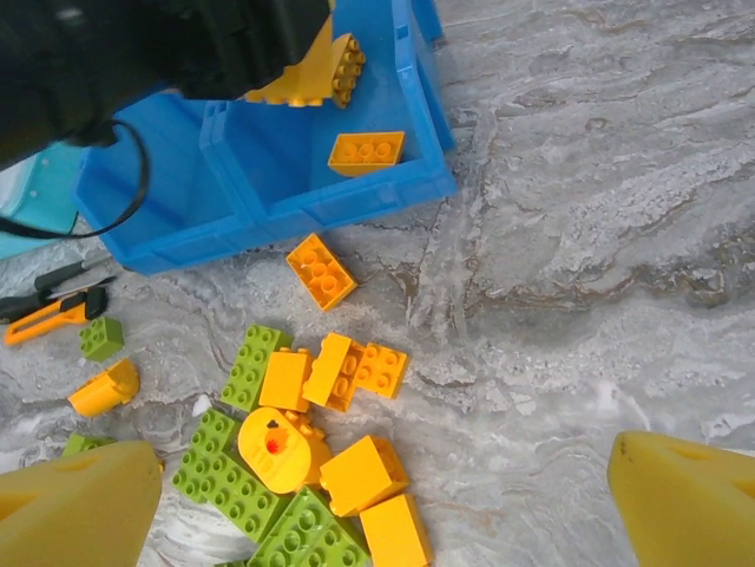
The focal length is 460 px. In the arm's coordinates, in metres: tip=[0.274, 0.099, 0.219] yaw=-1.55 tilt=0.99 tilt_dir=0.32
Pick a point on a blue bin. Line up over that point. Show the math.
Blue bin: at (244, 180)
Spot straight below the gripper: (535, 497)
Offset right in the picture ≈ -0.157 m
Offset up in the picture ≈ 0.213 m
Picture right, in the arm's axes = (cos(yaw), sin(yaw)) = (cos(-1.55), sin(-1.55)) = (0.021, -1.000)
Picture up, in the arm's axes = (-sin(yaw), cos(yaw)) = (1.000, 0.021)
Move = offset right · picture right + offset up · picture up = -0.157 · (0.021, -1.000) + 0.213 · (1.000, 0.021) = (0.210, 0.161) m
New position = tip + move = (0.274, 0.099) + (0.210, 0.161) = (0.484, 0.260) m
Distance to move = √(0.210² + 0.161²) = 0.265 m
Lined up before moving (within 0.02 m)? 0.265 ≥ 0.02, so no
